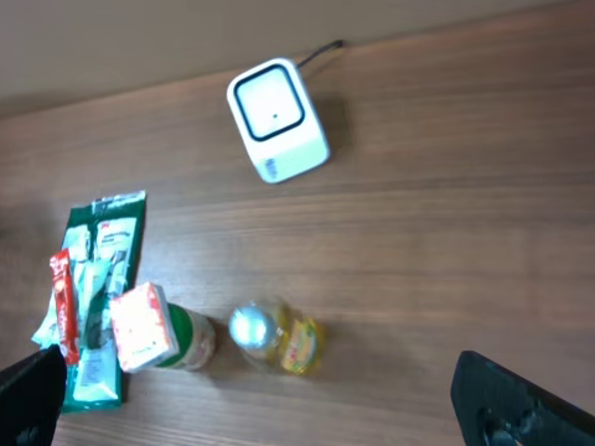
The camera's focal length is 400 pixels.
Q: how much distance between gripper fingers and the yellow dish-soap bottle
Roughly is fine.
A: 221 mm
